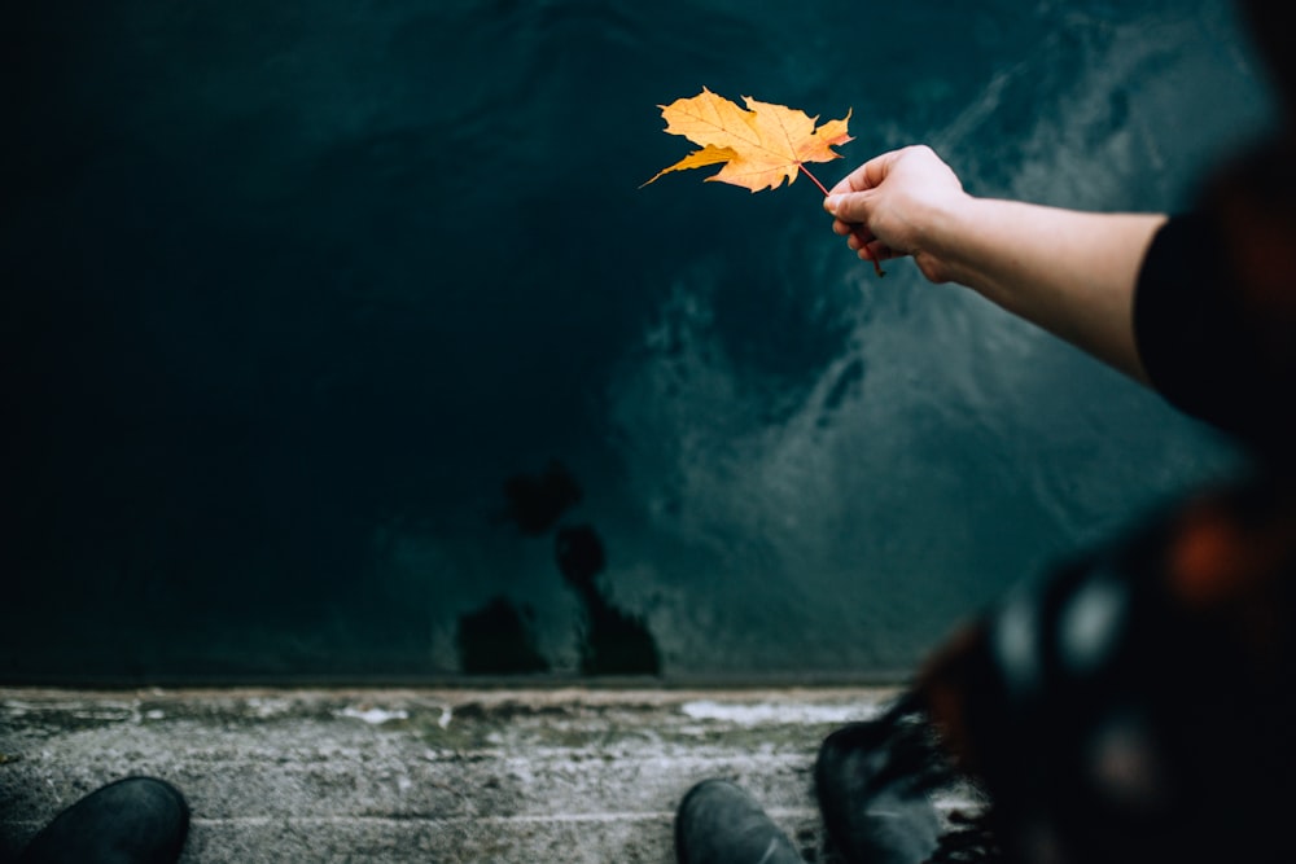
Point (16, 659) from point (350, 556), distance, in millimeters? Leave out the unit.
373
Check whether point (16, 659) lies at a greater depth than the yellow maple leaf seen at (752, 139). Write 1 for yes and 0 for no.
1
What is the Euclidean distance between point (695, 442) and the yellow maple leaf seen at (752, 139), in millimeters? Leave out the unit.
402
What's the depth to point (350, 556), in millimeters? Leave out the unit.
946
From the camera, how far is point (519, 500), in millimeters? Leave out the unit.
957
